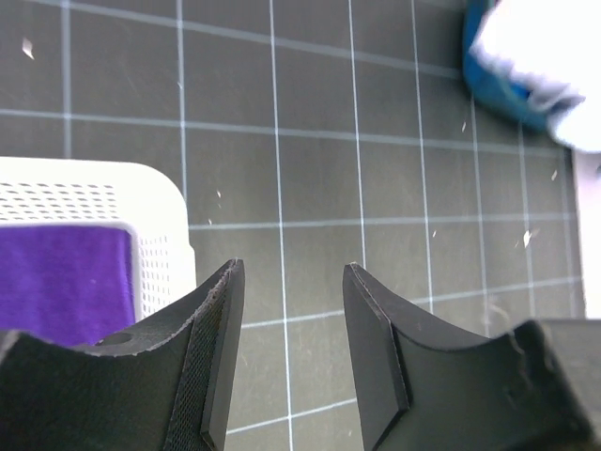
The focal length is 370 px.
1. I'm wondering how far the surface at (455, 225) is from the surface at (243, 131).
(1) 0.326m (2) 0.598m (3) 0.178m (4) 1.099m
(1) 0.326m
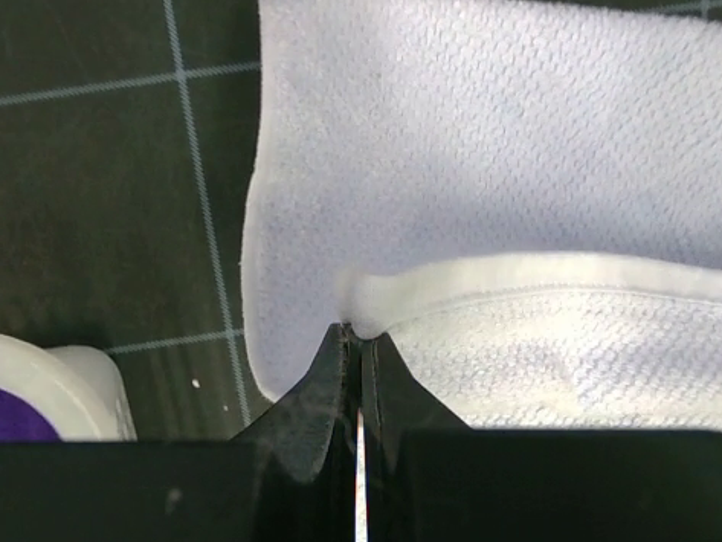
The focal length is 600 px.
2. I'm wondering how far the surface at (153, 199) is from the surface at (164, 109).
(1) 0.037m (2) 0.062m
(1) 0.037m
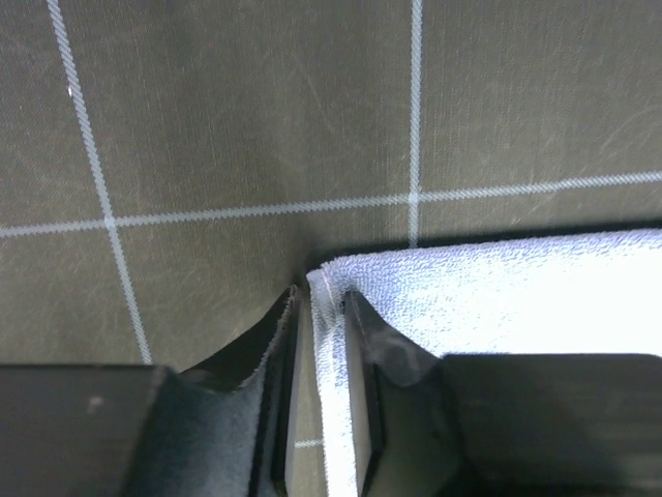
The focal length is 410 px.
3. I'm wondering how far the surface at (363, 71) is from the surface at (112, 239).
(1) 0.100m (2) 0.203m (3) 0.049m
(1) 0.100m
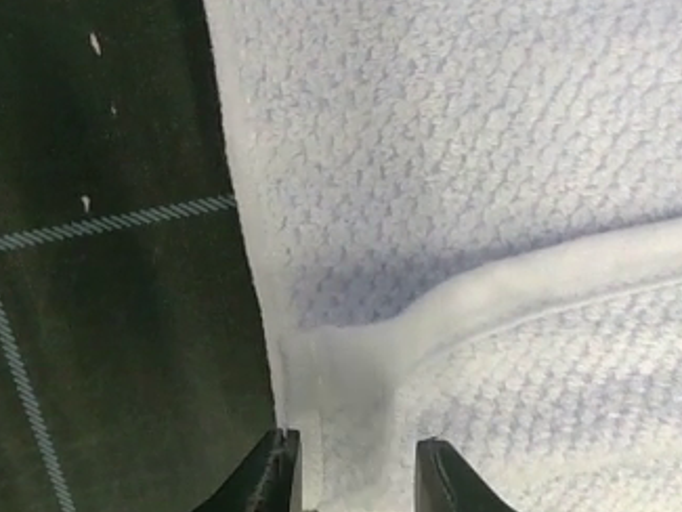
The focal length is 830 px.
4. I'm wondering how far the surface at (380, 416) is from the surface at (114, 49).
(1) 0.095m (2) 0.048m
(1) 0.095m
